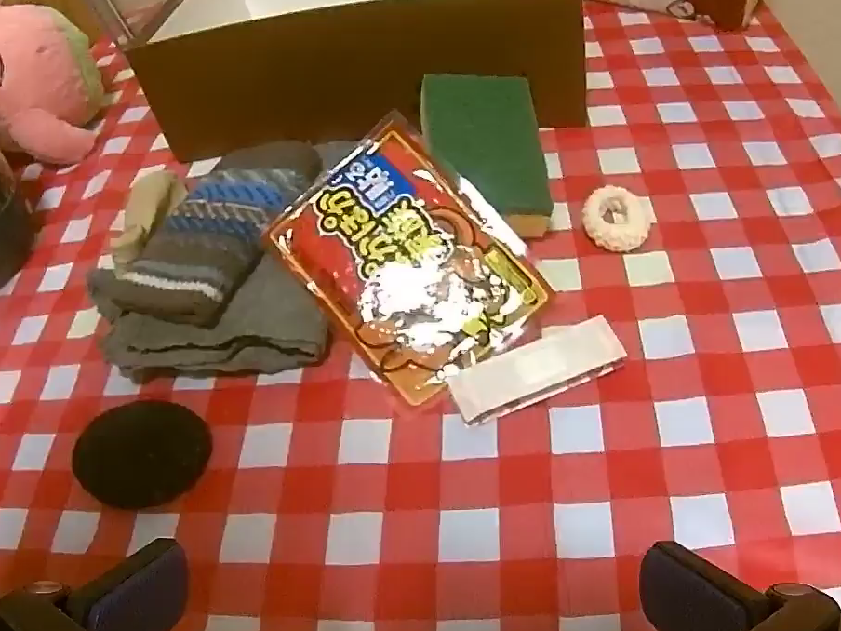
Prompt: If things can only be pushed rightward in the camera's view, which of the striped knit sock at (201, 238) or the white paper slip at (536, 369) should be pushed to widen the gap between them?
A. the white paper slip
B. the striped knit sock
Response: A

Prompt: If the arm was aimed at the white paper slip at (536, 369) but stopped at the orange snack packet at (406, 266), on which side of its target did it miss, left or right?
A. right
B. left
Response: B

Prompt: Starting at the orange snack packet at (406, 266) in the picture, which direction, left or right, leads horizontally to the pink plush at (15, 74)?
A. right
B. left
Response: B

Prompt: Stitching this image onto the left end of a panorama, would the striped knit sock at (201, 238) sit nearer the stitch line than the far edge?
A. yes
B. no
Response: B

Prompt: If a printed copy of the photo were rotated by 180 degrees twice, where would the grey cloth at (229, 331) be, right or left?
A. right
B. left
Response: B

